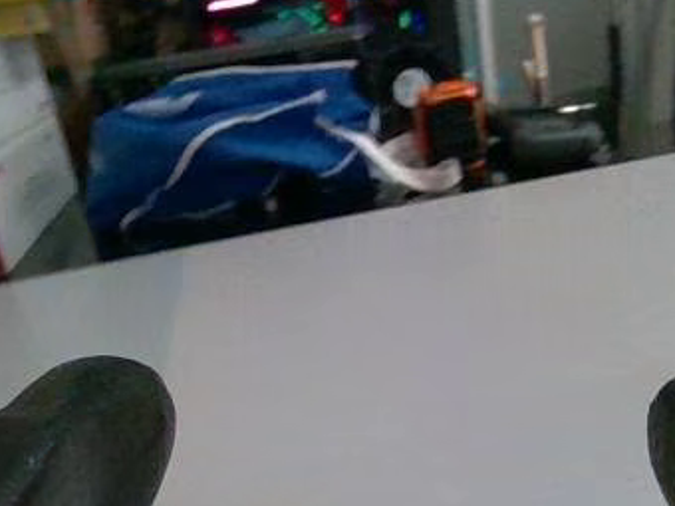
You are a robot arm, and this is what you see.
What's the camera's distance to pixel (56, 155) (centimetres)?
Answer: 97.5 centimetres
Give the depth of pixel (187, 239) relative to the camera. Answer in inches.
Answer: 32.4 inches
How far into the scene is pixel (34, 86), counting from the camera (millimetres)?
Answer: 949 millimetres
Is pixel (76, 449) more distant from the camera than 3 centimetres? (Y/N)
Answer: Y
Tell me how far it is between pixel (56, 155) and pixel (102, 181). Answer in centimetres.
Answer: 19.1 centimetres
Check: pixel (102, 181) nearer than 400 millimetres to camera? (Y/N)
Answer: N
